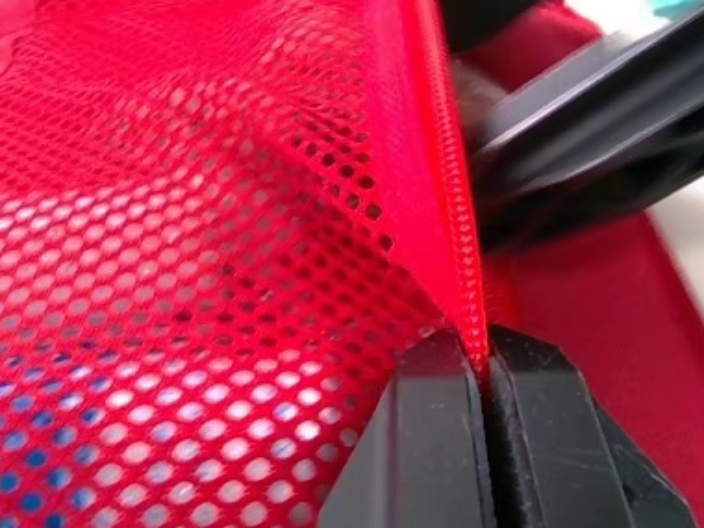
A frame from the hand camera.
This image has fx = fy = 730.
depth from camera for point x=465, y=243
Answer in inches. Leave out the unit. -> 3.8
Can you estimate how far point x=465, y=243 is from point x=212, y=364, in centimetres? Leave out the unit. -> 4.0
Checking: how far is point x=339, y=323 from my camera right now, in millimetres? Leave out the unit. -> 108
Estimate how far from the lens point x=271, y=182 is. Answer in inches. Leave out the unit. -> 5.0
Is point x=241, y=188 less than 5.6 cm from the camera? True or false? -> False.
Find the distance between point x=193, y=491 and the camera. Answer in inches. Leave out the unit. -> 3.6
